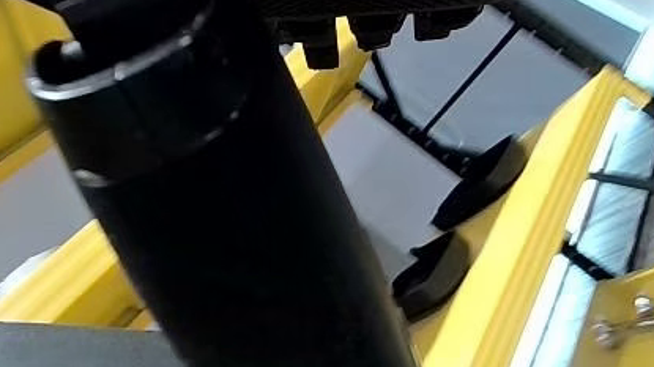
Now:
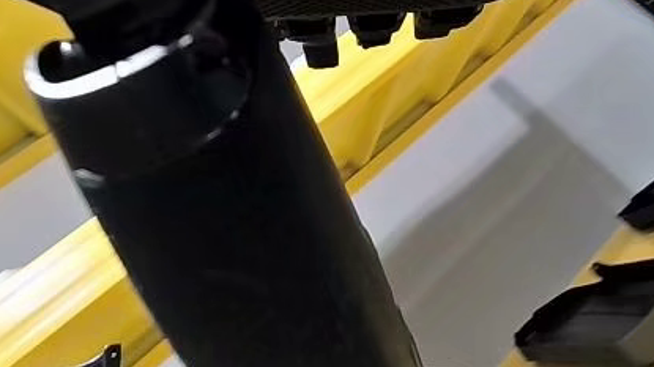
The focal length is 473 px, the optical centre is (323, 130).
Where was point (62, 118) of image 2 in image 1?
on the gripper
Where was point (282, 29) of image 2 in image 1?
on the gripper
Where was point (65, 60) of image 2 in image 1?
on the gripper
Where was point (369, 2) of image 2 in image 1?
on the gripper
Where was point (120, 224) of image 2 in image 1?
on the gripper
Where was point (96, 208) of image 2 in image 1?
on the gripper
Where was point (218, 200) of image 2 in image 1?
on the gripper
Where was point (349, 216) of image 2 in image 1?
on the gripper
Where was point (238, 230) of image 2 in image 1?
on the gripper
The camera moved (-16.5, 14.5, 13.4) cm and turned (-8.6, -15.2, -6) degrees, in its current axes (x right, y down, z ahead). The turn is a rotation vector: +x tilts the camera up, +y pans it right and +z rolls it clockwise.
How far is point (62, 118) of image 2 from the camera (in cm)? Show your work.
Same point in image 1: it moves with the camera, so can't triangulate
Depth ≈ 6.0 cm
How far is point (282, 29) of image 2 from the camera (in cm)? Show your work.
Same point in image 1: it moves with the camera, so can't triangulate
Depth ≈ 9.7 cm
